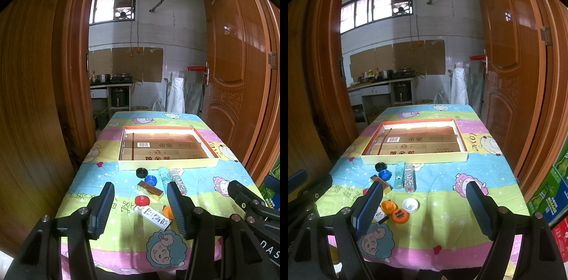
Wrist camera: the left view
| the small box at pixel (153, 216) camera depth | 0.219 metres |
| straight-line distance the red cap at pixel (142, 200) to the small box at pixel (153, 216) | 0.040 metres |
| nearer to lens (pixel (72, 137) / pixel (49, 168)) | pixel (49, 168) |
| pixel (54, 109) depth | 0.248 metres |
